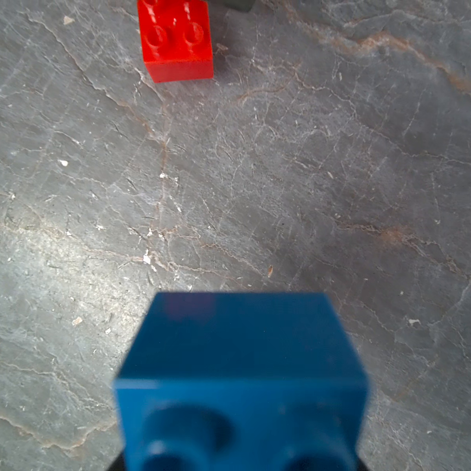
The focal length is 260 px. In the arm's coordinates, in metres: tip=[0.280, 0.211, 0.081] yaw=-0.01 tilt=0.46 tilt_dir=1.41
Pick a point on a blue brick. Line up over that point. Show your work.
Blue brick: at (206, 393)
Going straight down, the gripper lands at: (228, 314)
Offset right in the picture ≈ -0.009 m
Offset up in the picture ≈ 0.020 m, after correcting for the viewing angle (in raw pixels, the point is below the landing spot)
Picture right, in the arm's axes = (cos(yaw), sin(yaw)) = (cos(-0.01), sin(-0.01)) = (1.000, -0.010)
Picture up, in the arm's axes = (-sin(yaw), cos(yaw)) = (0.010, 1.000)
Move = offset right × picture right + offset up × picture up = -0.009 × (1.000, -0.010) + 0.020 × (0.010, 1.000) = (-0.009, 0.020) m
Goal = tip + move = (0.280, 0.211) + (-0.009, 0.020) = (0.271, 0.231) m
Length of the move = √((-0.009)² + 0.020²) = 0.022 m
Lined up already (within 0.02 m)? 0.022 ≥ 0.02, so no
